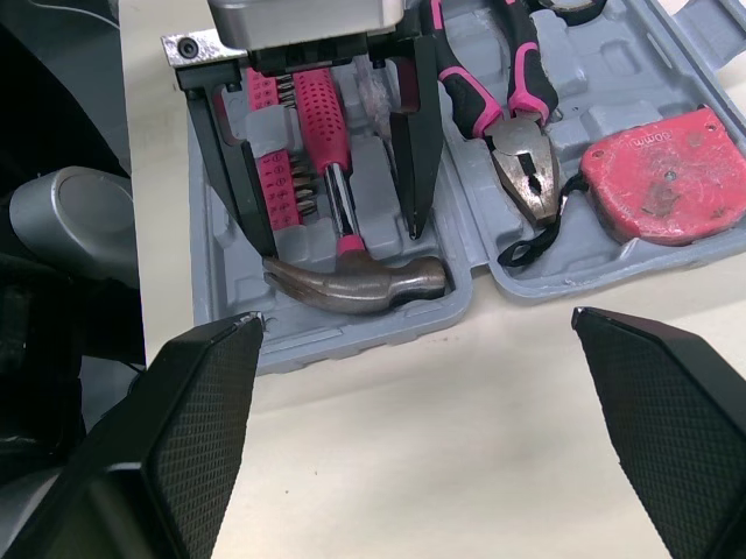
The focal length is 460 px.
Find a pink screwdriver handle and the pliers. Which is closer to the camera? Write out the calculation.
Pink screwdriver handle: pixel (319, 113), depth ≈ 23.1 cm
Pliers: pixel (525, 160), depth ≈ 20.6 cm
Comparison: 20.6 < 23.1
Answer: pliers
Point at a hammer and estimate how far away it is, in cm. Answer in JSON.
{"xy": [361, 285], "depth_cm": 19.3}
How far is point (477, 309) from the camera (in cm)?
19.5
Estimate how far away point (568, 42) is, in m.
0.23
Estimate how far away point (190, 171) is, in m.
0.23
